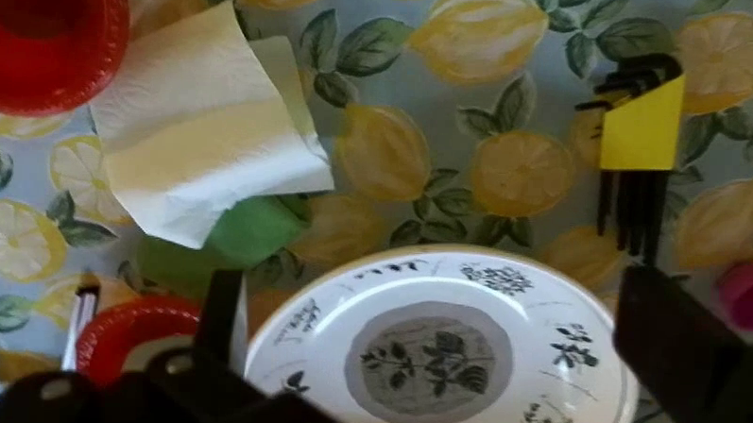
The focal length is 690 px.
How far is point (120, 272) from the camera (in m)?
0.584
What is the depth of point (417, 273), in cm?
55.1
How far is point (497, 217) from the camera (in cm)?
55.4
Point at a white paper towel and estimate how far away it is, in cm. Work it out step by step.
Position in the image: (198, 111)
Opposite edges: (106, 170), (300, 86)
Span in the image = √((300 - 106)² + (170 - 86)²) = 211 px
Physical span ≈ 14.5 cm
Depth = focal length × physical span / span in the image = 690 × 14.5 / 211 = 47.4 cm
